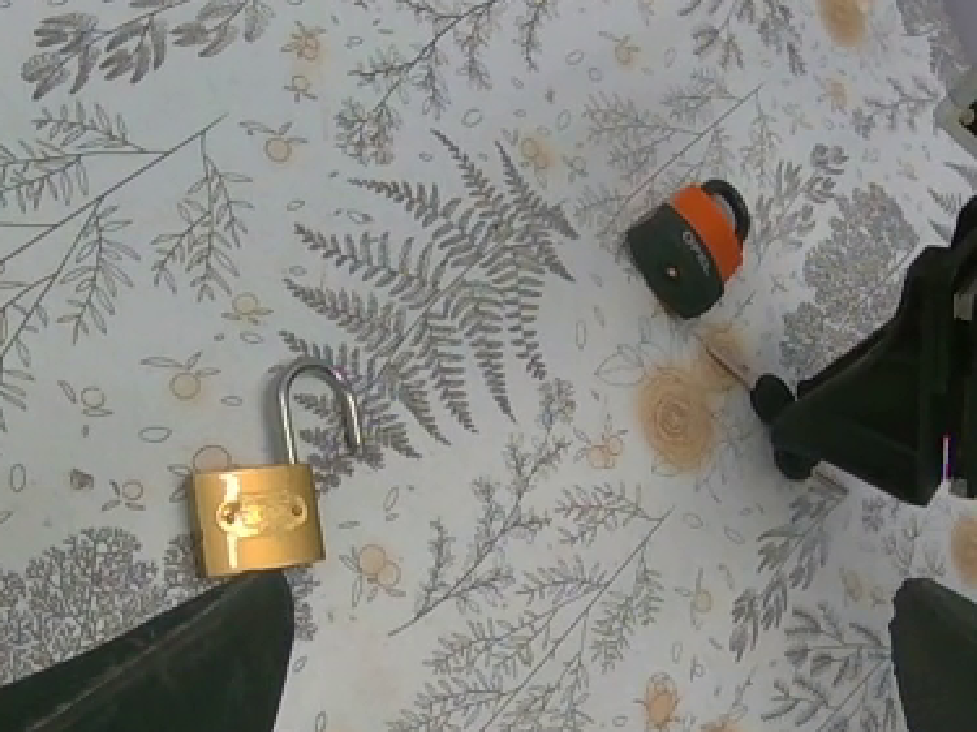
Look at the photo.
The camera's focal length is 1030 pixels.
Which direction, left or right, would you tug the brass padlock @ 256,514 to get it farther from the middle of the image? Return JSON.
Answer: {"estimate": "left"}
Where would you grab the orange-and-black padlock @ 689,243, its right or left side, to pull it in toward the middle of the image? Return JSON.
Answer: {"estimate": "left"}
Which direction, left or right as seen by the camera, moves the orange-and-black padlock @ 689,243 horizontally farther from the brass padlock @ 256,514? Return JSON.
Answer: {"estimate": "right"}
